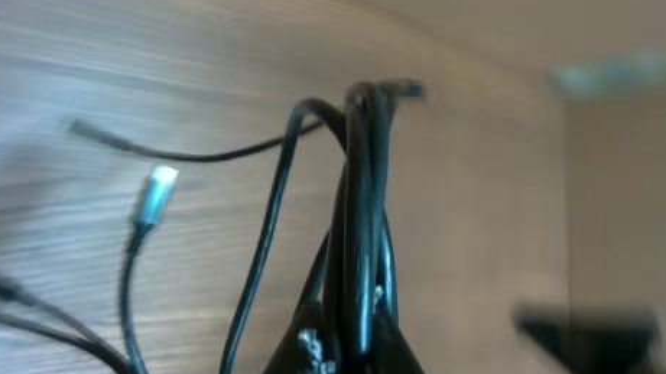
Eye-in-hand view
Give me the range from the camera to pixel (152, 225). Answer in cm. 43.8 centimetres.
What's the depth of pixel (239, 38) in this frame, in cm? 49.8 centimetres.
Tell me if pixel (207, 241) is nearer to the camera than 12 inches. No.
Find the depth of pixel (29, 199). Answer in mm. 381 millimetres.
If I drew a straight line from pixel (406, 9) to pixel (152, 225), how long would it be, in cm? 44.0 centimetres.
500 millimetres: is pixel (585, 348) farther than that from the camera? No.
